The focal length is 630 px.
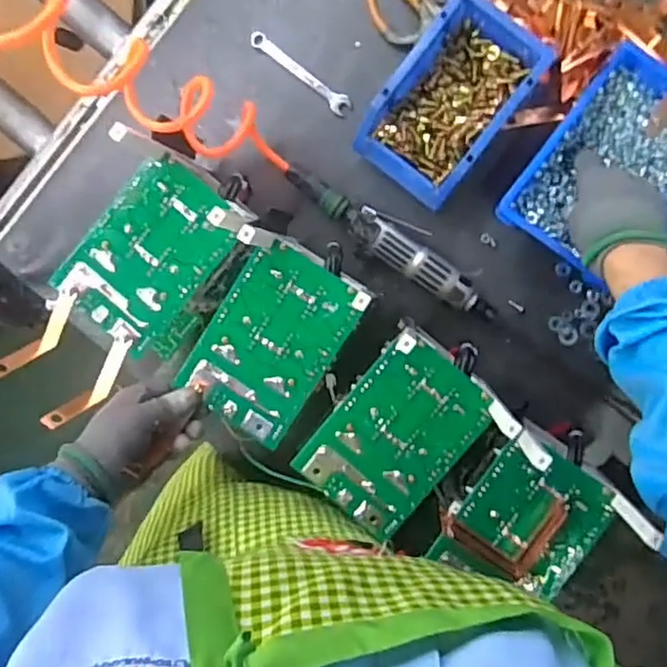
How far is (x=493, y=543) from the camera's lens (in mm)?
555

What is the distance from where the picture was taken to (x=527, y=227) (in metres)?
0.623

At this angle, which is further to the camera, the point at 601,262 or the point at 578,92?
the point at 578,92

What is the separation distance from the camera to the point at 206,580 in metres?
0.322

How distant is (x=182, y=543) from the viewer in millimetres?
563

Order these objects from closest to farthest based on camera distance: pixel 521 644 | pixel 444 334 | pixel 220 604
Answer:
1. pixel 521 644
2. pixel 220 604
3. pixel 444 334

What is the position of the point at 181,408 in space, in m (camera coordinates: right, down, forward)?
(-0.133, 0.066, 0.557)

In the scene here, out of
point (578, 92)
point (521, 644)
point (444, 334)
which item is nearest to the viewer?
point (521, 644)

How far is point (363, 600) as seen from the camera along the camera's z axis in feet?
1.009

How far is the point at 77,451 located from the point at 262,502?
0.592 ft

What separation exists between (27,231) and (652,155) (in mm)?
684

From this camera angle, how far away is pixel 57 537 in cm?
46.5

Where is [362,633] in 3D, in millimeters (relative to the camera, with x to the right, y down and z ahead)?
(13, 130, 275)

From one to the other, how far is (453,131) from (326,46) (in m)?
0.173

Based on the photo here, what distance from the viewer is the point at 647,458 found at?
0.448 meters

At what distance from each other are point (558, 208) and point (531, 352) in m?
0.153

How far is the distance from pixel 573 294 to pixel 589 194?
13.8 centimetres

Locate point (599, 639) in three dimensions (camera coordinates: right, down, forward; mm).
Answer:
(120, 138, 285)

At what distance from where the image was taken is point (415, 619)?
279 mm

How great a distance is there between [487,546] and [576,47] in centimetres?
49.4

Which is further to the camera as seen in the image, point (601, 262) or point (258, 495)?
point (258, 495)

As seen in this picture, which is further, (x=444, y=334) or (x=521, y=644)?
(x=444, y=334)

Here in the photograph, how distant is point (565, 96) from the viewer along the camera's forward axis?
25.03 inches
